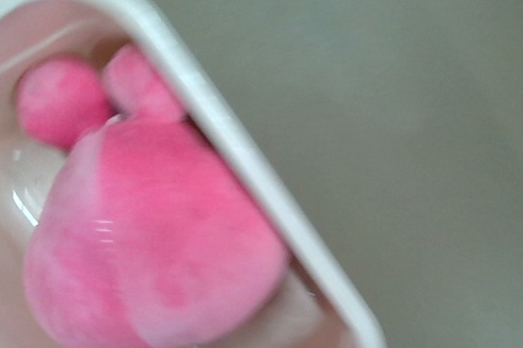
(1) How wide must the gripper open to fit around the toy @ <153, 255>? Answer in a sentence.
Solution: The real-world width of the toy @ <153, 255> is close to 14.5 centimetres.
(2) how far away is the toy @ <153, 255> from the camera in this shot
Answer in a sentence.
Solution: The distance from the camera to the toy @ <153, 255> is 28.6 centimetres.
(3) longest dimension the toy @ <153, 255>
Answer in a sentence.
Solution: The object referred to as the toy @ <153, 255> is roughly 21.5 centimetres long.
